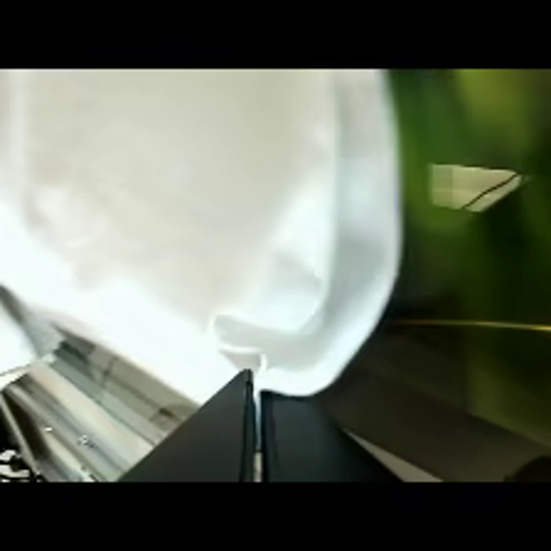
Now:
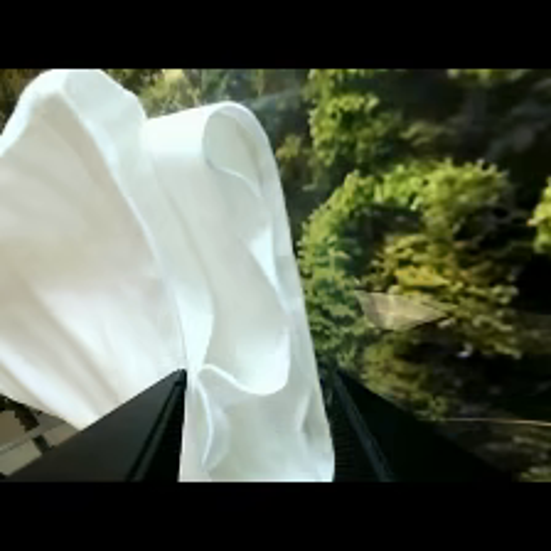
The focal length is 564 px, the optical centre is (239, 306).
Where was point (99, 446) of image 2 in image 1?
on the gripper
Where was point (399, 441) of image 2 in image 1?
on the gripper
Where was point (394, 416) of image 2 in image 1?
on the gripper
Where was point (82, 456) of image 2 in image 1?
on the gripper
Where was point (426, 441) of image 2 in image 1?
on the gripper
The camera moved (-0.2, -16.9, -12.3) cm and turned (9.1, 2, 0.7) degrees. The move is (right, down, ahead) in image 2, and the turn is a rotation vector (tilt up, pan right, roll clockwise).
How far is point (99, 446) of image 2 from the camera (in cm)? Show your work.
Same point in image 1: it moves with the camera, so can't triangulate
Depth ≈ 14.4 cm
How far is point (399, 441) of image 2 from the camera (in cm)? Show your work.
Same point in image 1: it moves with the camera, so can't triangulate
Depth ≈ 14.8 cm
